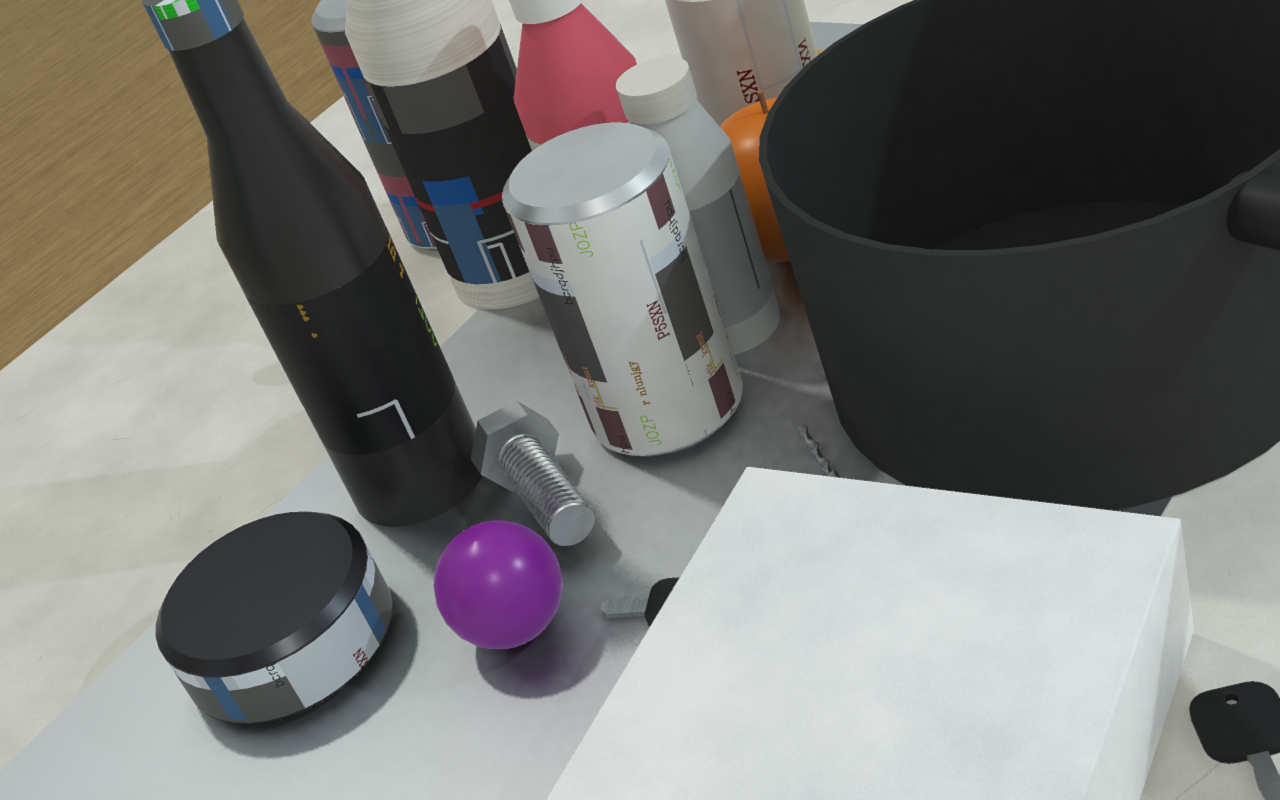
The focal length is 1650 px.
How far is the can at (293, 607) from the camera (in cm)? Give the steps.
True size ≈ 8.2 cm
Endpoints: (173, 671), (376, 564)
Size in the image = √((376 − 173)² + (671 − 564)²) = 229 px
Depth = focal length × true size ÷ size in the image = 1650 × 8.2 ÷ 229 = 59.1 cm
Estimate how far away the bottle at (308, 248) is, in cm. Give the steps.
True size ≈ 5.8 cm
Endpoints: (238, 281), (381, 216)
Size in the image = √((381 − 238)² + (281 − 216)²) = 157 px
Depth = focal length × true size ÷ size in the image = 1650 × 5.8 ÷ 157 = 61.0 cm
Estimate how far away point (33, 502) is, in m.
0.776
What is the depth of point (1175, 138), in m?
0.676
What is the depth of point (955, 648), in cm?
47.8
